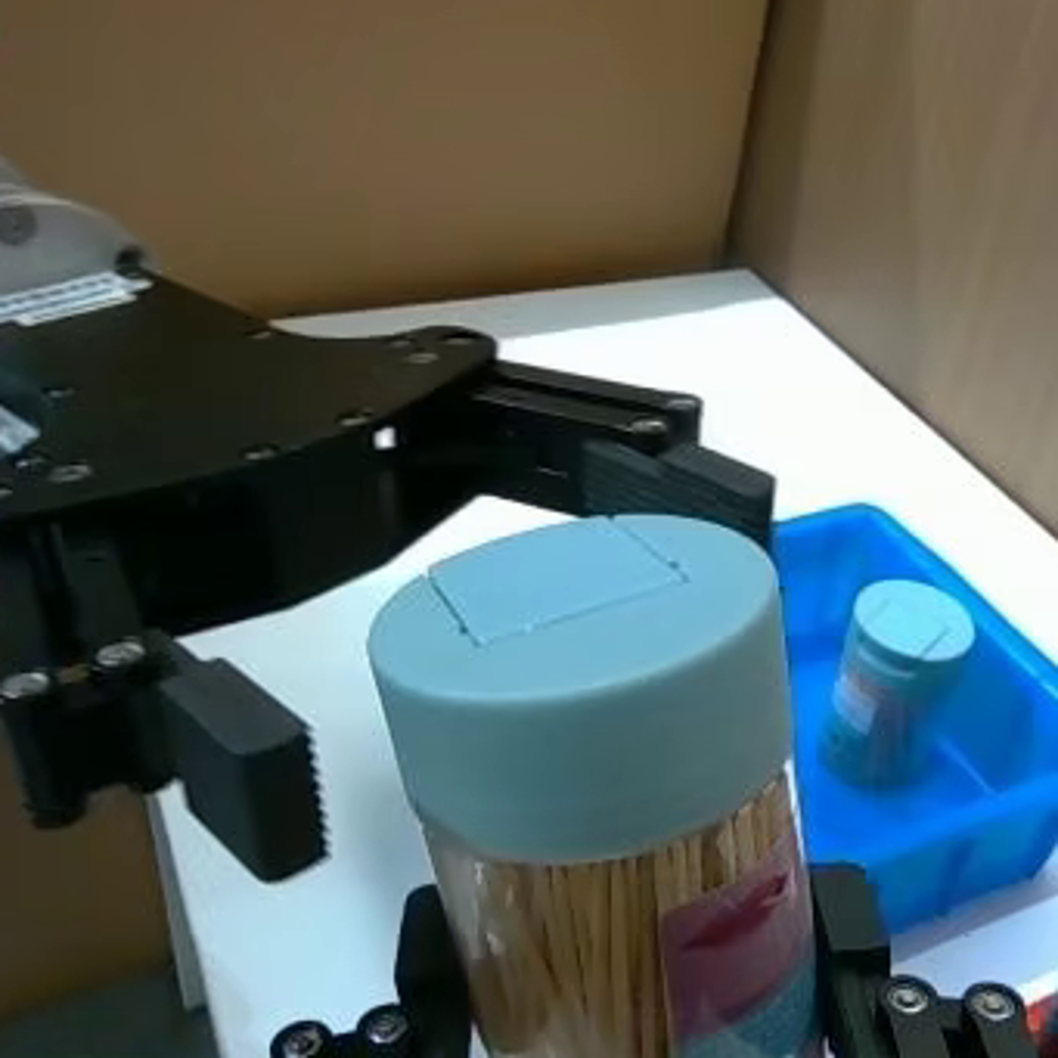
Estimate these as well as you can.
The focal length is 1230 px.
Q1. What is the distance between the camera and the pale blue lid located at column 578, row 674, in cm? Just the number.
A1. 12.3

Q2. Determine whether the pale blue lid located at column 578, row 674 is narrower than 2.2 cm.
A2. no

